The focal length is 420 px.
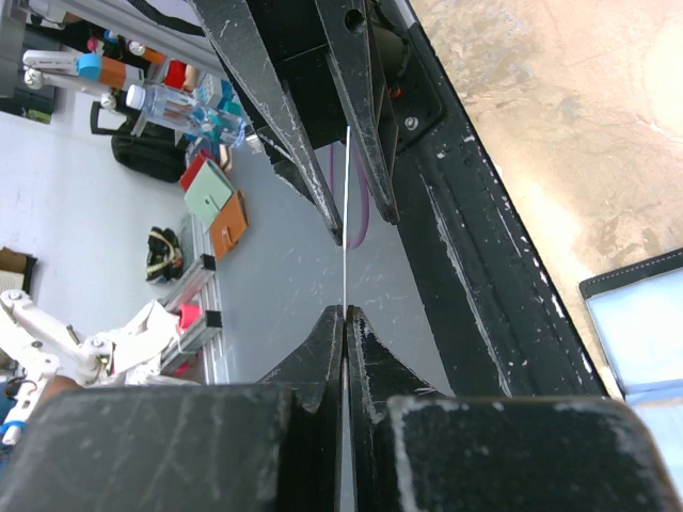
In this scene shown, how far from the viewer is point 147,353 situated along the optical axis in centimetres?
82.2

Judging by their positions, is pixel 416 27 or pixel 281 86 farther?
pixel 416 27

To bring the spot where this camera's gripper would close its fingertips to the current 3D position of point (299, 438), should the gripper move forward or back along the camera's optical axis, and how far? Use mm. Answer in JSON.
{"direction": "back", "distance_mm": 106}

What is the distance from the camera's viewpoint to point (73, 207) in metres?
2.404

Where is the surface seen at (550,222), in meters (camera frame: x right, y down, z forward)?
(0.151, -0.030, 0.315)

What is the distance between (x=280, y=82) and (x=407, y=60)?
30.7 cm

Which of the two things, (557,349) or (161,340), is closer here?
(557,349)

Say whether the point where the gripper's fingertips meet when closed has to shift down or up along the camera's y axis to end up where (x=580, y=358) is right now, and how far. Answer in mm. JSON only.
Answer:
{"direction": "down", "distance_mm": 48}

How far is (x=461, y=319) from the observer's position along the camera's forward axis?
35.5 centimetres

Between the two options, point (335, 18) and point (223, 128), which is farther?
point (223, 128)

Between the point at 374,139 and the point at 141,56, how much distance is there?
4.596 ft

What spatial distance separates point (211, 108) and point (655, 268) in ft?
2.155

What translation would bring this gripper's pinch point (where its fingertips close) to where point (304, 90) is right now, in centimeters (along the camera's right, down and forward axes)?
(-2.0, -10.1, 5.3)

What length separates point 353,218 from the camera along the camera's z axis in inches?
18.90

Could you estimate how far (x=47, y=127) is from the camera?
2.531 metres

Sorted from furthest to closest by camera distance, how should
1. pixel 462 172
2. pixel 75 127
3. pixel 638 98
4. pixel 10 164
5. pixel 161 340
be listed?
1. pixel 75 127
2. pixel 10 164
3. pixel 161 340
4. pixel 462 172
5. pixel 638 98

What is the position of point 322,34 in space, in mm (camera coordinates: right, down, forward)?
(-12, -103, 188)

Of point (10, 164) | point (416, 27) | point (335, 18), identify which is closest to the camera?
point (335, 18)

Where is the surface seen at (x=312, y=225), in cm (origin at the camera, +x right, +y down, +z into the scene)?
(-4.8, -4.7, 53.7)

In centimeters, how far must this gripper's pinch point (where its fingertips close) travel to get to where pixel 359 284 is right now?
30.8

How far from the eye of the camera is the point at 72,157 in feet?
8.331

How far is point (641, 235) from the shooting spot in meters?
0.269

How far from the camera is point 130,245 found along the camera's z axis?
252.1 centimetres

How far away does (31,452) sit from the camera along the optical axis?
0.100 feet

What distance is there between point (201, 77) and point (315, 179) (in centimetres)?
99.2

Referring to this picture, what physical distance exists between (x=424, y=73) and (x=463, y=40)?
46mm

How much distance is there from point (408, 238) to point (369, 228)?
57mm
